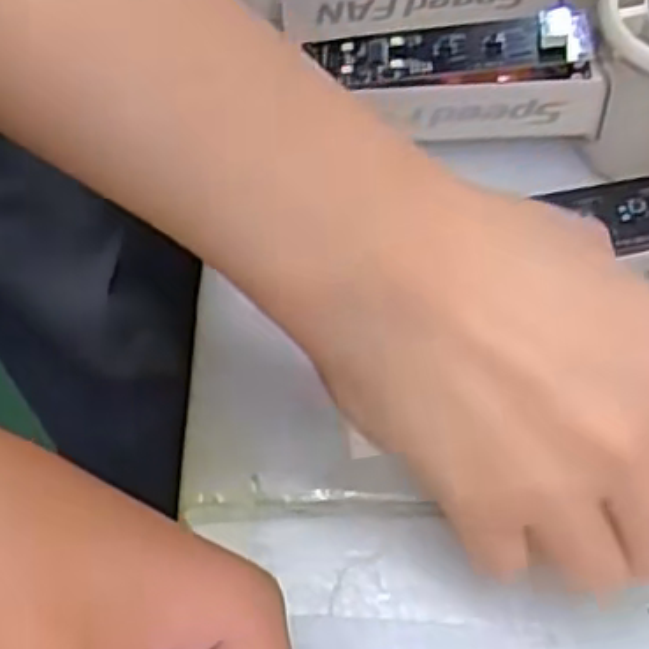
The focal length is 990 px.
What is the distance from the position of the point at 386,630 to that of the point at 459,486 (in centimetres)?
5.7

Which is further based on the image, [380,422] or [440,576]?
[440,576]

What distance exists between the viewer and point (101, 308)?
2.241 ft

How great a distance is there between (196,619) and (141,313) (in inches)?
21.03

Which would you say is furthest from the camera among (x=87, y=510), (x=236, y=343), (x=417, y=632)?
(x=236, y=343)

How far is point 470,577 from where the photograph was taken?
0.27 m

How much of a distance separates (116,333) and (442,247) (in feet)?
1.73

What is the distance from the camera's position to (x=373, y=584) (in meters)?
0.27

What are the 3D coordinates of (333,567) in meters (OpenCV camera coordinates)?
(0.002, 0.066, 0.273)

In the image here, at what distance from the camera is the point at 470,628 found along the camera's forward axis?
26.7cm

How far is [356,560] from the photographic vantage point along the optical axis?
0.901 feet

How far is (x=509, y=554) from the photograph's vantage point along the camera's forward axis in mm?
249

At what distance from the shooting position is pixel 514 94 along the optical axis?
0.33 m

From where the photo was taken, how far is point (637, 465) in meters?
0.22

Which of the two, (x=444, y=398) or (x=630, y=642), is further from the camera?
(x=630, y=642)

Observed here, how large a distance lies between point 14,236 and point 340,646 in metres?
0.38

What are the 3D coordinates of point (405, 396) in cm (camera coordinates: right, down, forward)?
(1.7, 1.6, 22.0)

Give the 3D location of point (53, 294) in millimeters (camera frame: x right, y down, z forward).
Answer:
(-178, -20, 634)

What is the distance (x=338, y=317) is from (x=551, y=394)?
0.05m

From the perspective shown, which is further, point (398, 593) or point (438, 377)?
point (398, 593)

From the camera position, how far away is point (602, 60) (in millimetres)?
325

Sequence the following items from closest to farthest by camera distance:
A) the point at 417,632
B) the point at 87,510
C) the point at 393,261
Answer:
the point at 393,261 < the point at 87,510 < the point at 417,632

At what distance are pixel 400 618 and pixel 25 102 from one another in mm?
164
